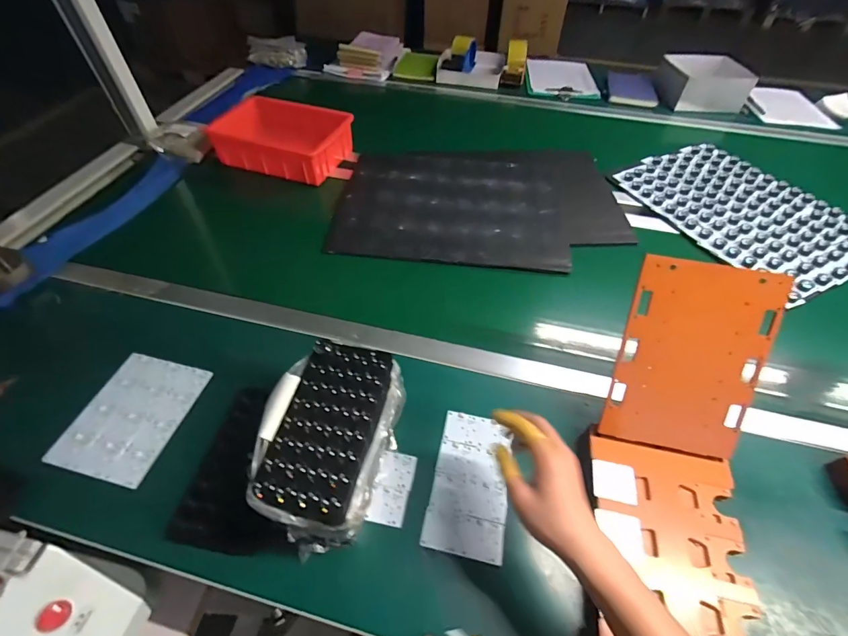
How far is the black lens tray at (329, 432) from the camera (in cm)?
45.1
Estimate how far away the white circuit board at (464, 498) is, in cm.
52.5
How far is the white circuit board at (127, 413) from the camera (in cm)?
57.1
